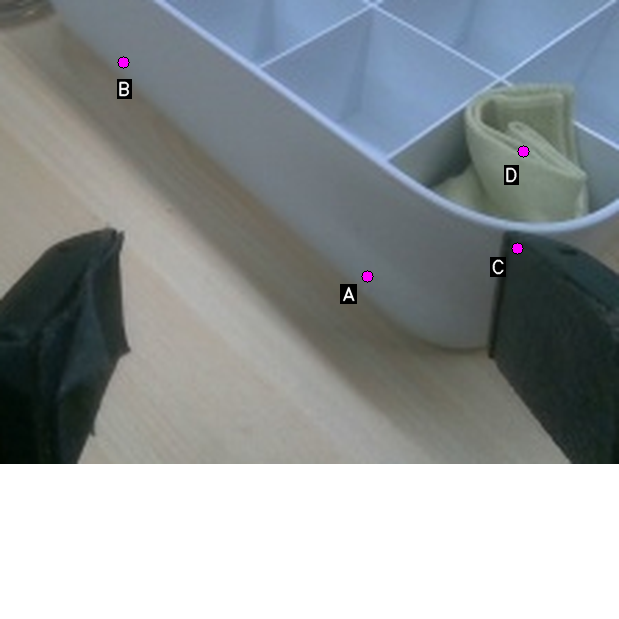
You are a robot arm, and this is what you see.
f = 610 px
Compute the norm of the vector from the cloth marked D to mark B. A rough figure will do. About 175 mm
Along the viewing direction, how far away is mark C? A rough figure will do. About 97 mm
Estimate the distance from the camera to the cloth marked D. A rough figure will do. About 191 mm
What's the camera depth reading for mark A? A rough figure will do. About 208 mm
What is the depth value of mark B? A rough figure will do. About 267 mm
